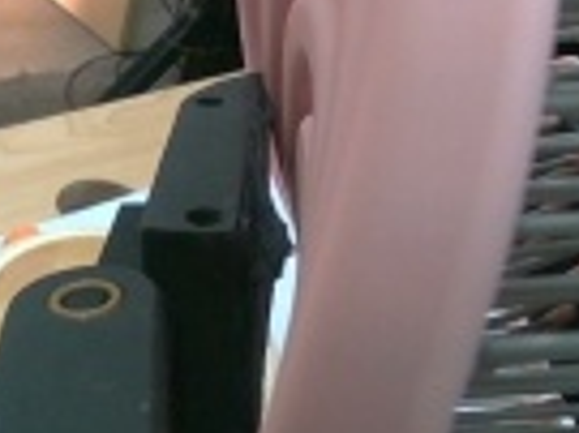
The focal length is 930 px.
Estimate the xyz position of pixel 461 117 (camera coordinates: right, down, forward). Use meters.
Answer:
(0.009, -0.005, 0.048)

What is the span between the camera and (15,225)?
46.1cm

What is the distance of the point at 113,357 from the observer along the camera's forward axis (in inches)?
2.68

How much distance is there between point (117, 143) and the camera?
1.800ft

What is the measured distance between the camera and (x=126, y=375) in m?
0.07

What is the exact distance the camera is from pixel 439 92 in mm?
47

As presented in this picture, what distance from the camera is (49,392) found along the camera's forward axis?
0.211ft

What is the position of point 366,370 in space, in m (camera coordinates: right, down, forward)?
(0.004, 0.008, 0.050)

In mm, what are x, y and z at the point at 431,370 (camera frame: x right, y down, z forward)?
(8, 8, 50)

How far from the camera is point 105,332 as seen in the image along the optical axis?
71mm

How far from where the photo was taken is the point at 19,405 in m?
0.06

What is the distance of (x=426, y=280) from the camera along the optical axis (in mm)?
49
